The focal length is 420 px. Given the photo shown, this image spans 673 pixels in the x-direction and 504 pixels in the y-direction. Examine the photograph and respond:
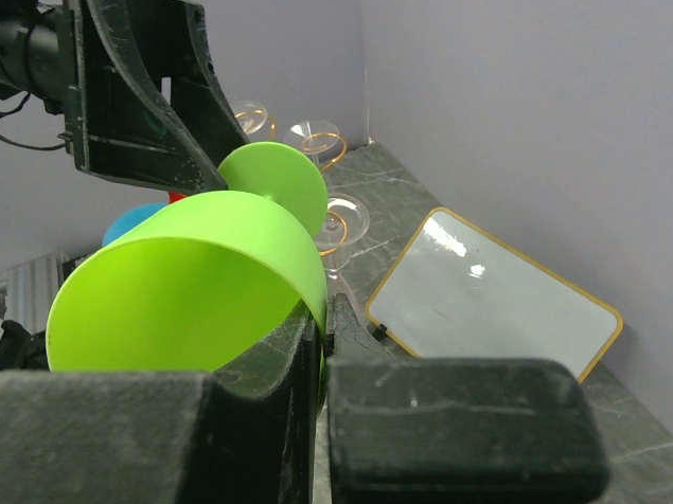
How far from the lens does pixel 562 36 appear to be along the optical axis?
458mm

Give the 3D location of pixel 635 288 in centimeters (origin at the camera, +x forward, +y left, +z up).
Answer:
(50.5, -37.1, -4.5)

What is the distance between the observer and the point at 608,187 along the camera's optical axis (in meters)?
0.485

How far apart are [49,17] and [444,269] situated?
1.730ft

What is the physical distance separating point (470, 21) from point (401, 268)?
0.367m

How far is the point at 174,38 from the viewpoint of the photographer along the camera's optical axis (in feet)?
0.883

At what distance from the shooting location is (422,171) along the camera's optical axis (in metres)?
0.865

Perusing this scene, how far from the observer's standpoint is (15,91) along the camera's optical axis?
0.915 feet

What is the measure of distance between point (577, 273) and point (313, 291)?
1.890 ft

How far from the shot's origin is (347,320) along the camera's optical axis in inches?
4.44

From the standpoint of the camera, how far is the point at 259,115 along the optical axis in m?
0.478

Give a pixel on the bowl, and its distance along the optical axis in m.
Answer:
[188, 279], 0.174 m

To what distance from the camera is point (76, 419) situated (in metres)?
0.031

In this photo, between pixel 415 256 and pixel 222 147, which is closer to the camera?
pixel 222 147

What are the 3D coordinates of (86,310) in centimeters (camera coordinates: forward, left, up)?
(14.1, 8.4, -2.0)

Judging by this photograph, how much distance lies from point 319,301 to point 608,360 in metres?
0.635
